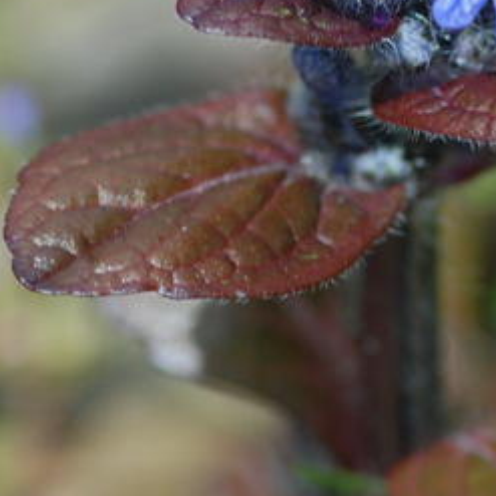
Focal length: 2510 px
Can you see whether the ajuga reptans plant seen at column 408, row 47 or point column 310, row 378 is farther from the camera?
point column 310, row 378

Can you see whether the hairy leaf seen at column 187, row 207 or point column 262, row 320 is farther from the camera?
point column 262, row 320

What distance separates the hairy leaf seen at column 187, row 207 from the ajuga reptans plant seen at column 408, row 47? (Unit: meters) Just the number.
0.018

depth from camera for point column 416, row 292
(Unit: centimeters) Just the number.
18.3

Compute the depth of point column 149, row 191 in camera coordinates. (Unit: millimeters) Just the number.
168

